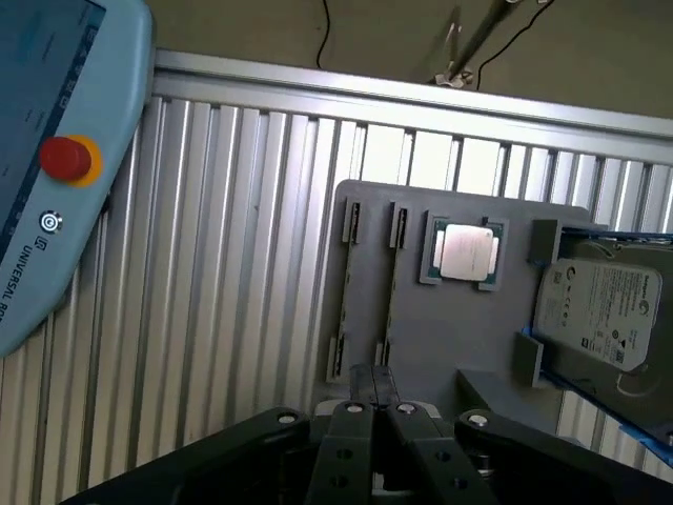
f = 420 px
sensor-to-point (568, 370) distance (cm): 28
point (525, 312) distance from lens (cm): 34
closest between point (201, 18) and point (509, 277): point (509, 277)
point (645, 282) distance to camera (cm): 22
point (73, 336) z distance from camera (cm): 35
